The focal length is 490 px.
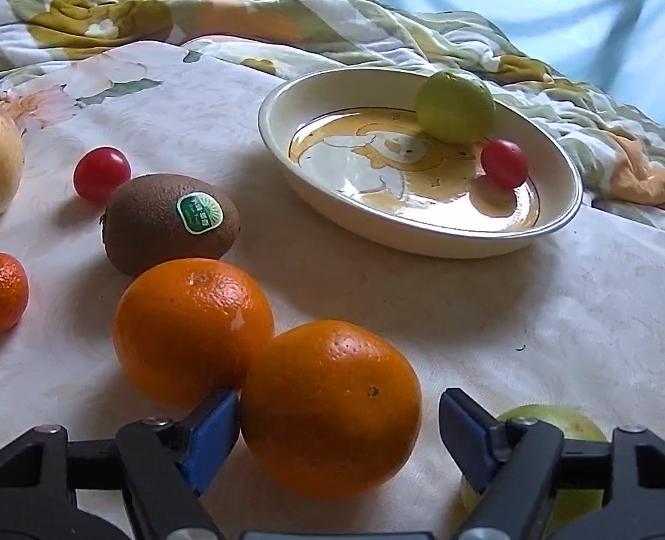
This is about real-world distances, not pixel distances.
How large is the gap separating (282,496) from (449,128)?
249 mm

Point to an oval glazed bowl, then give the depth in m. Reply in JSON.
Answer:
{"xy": [563, 203], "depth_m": 0.261}

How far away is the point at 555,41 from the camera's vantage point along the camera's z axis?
1.25m

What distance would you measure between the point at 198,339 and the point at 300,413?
0.164 ft

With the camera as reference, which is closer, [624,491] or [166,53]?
[624,491]

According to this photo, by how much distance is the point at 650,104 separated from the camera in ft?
3.94

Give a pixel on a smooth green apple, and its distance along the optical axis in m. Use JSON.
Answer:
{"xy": [580, 424], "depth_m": 0.127}

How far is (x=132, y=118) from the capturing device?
0.32 meters

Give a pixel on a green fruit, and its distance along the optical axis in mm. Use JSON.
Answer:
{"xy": [454, 106], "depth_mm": 305}

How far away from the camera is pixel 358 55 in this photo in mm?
879

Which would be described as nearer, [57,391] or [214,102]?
[57,391]

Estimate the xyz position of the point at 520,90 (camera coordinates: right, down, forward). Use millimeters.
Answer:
(399, -384, 960)

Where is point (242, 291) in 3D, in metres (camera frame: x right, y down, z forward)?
(-0.031, 0.007, 0.167)

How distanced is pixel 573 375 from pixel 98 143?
0.31 meters

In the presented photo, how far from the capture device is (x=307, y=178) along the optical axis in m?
0.23

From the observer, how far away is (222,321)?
6.14 inches

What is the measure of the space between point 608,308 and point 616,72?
4.359 ft

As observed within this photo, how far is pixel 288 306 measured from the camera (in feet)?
0.71

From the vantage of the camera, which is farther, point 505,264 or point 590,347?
point 505,264

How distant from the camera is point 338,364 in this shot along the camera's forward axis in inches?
4.86
